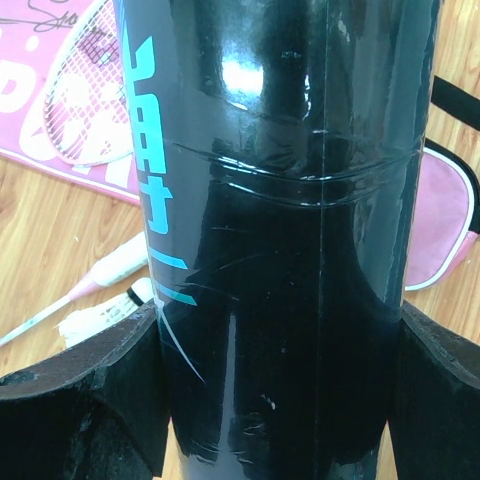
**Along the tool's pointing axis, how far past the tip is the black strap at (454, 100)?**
About 7.9 in.

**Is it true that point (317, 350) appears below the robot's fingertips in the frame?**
Yes.

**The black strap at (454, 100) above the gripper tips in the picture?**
Yes.

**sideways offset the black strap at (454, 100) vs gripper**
Right 4.9 in.

